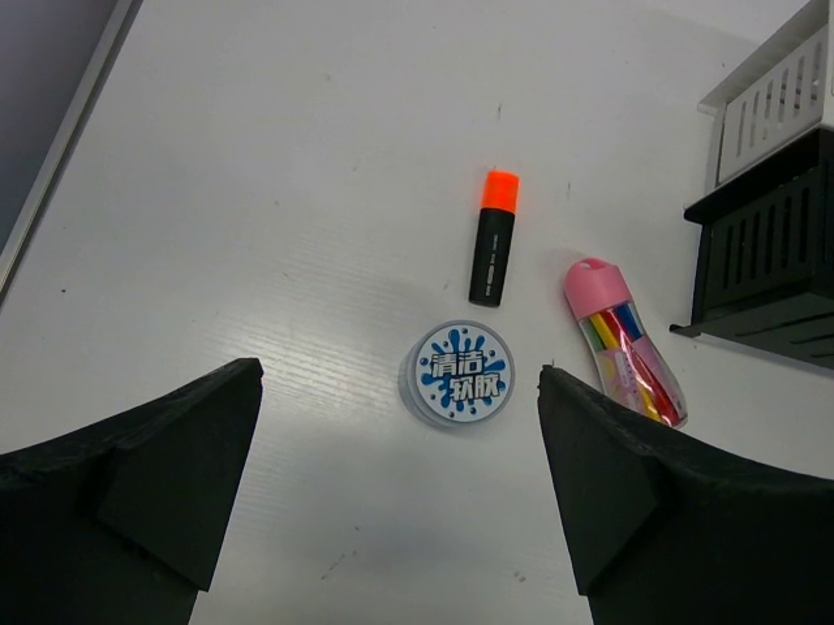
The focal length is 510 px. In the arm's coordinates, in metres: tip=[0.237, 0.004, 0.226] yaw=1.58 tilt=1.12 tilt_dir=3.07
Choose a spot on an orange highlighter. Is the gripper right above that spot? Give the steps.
Orange highlighter: at (497, 220)
Spot straight below the gripper: (362, 411)
Gap right in the image ≈ 0.095 m
Gap up in the image ≈ 0.141 m
Image right, in the arm's axes = (cos(yaw), sin(yaw)) = (cos(1.58), sin(1.58)) = (-0.009, 1.000)
Image up, in the arm's axes = (-sin(yaw), cos(yaw)) = (-1.000, -0.009)
Move = gap right · image right + gap up · image up = 0.095 · (-0.009, 1.000) + 0.141 · (-1.000, -0.009) = (-0.142, 0.094) m
Goal = tip + move = (0.237, 0.004) + (-0.142, 0.094) = (0.095, 0.098) m
Length of the move = √((-0.142)² + 0.094²) = 0.170 m
Lined up (within 0.02 m)? 0.170 ≥ 0.02, so no
